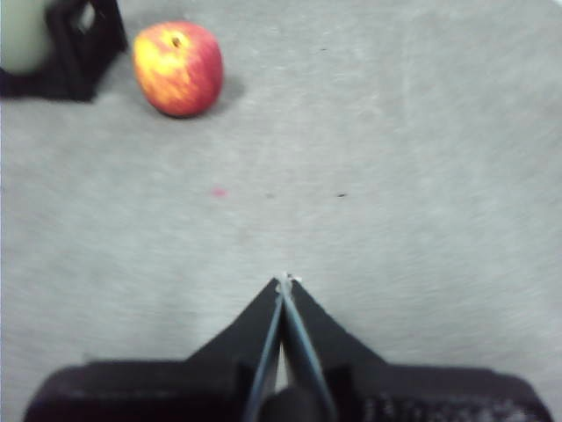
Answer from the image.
shallower of the spot at pixel (486,40) and the spot at pixel (326,316):
the spot at pixel (326,316)
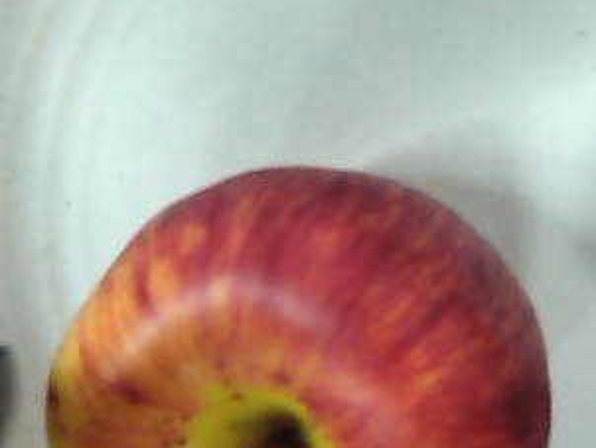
shallower of the spot at pixel (494,289) and the spot at pixel (233,0):
the spot at pixel (494,289)
